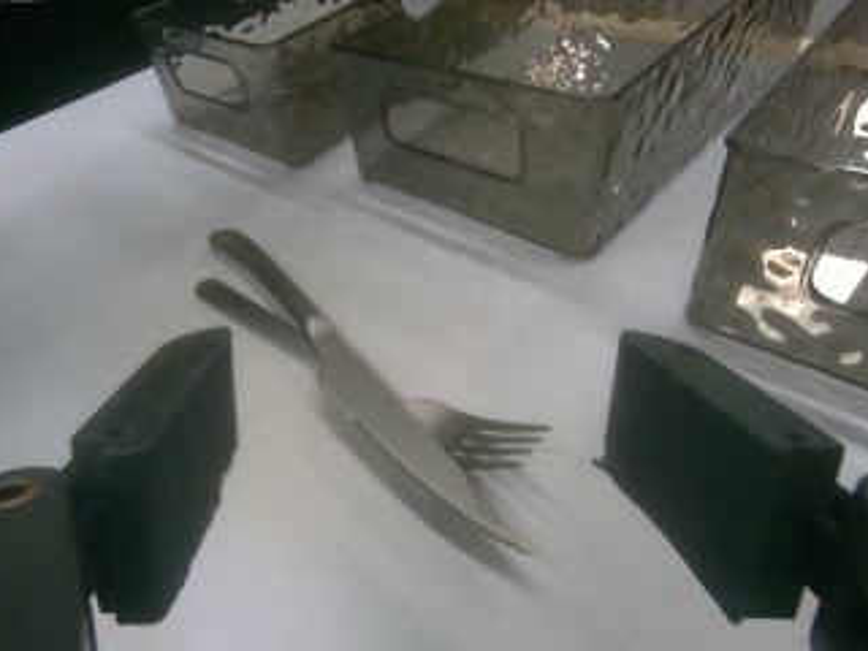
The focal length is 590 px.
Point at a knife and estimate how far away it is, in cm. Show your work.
Position in the image: (359, 391)
Endpoints: (344, 416), (380, 383)
Span in the image = √((380 - 344)² + (416 - 383)²) = 49 px
True span ≈ 1.9 cm
Depth = focal length · true span / span in the image = 590 · 1.9 / 49 = 22.9 cm
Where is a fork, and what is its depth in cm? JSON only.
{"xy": [478, 440], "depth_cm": 20.8}
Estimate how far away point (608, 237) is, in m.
0.271
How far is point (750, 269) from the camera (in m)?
0.200
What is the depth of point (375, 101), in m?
0.299
